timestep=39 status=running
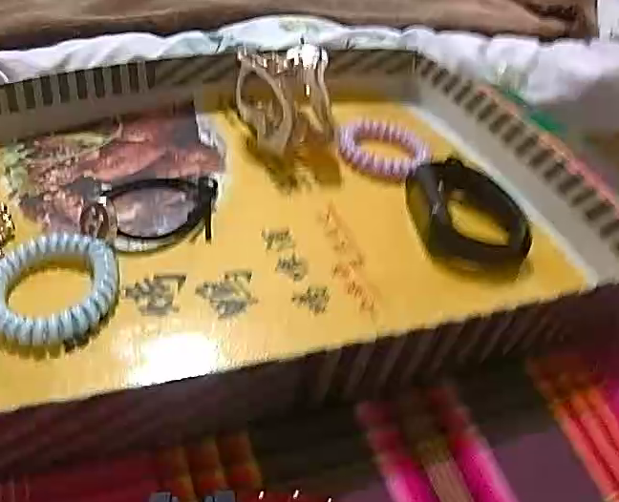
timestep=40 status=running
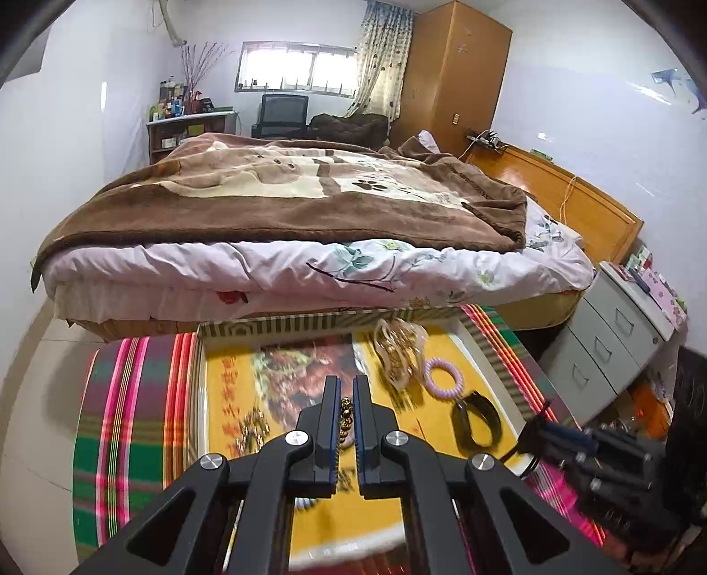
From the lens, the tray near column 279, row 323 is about 284 millimeters away.
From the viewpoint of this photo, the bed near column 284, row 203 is 729 millimeters away.
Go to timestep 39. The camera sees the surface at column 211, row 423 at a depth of 168 millimeters.
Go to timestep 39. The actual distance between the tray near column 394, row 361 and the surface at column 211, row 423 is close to 60 millimeters.
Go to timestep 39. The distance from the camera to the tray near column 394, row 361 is 181 millimeters.
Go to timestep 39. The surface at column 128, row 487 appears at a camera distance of 155 millimeters.
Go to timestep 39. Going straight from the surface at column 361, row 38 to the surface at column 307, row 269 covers 489 millimeters.
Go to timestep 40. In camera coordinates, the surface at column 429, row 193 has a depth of 1174 millimeters.
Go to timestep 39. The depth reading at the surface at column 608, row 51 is 846 millimeters.
